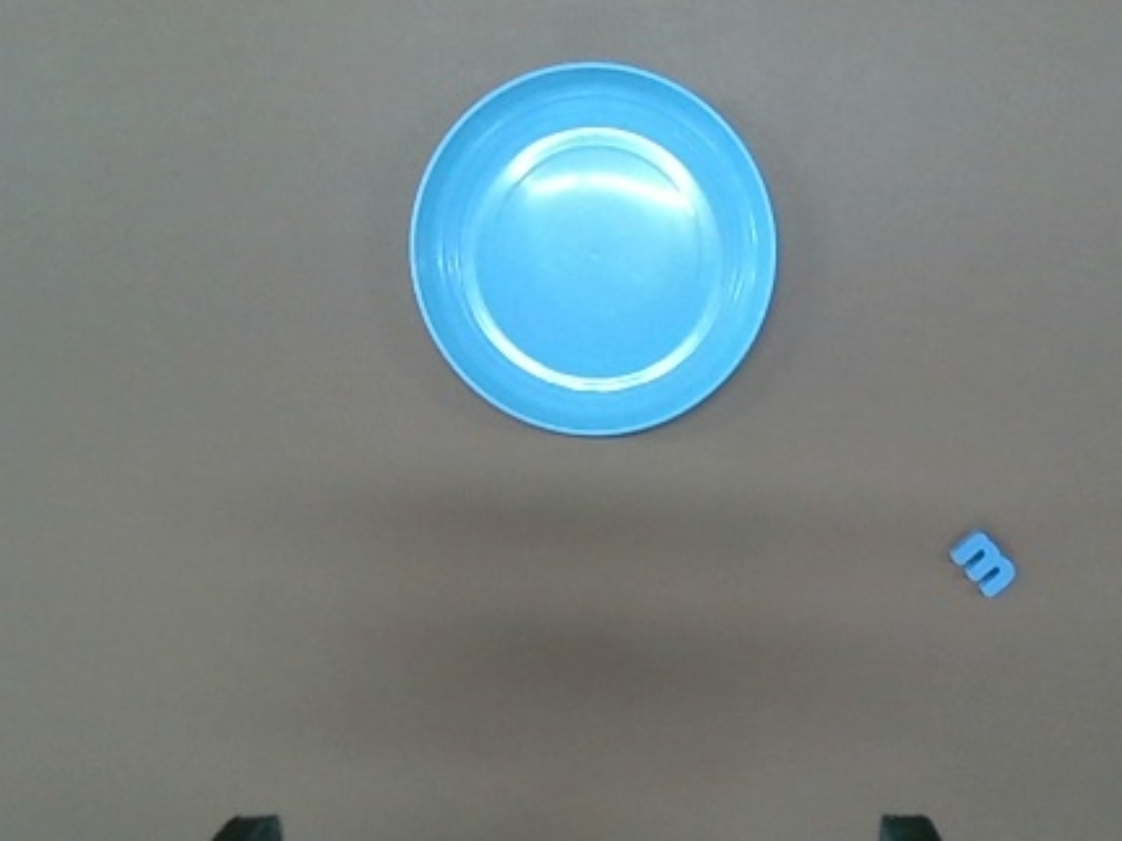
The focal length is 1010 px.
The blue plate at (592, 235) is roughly 0.20 m across.
